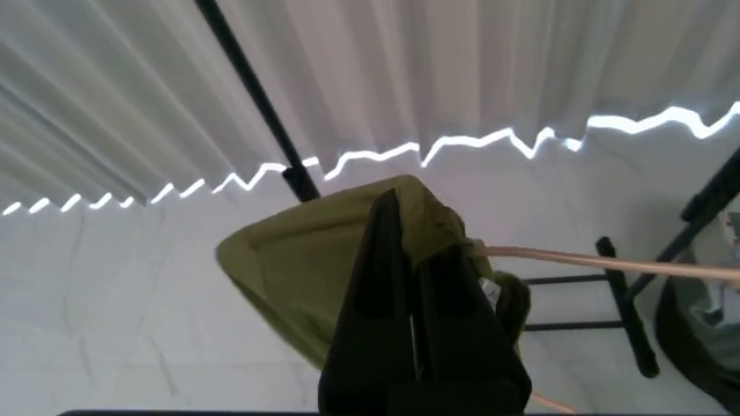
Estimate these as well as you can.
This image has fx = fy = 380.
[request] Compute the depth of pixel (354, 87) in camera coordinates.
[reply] About 134 cm
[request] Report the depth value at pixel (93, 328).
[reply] About 146 cm
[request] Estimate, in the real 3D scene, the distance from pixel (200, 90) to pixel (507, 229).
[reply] About 120 cm
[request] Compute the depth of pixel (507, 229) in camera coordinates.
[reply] About 131 cm
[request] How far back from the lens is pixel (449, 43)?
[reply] About 119 cm
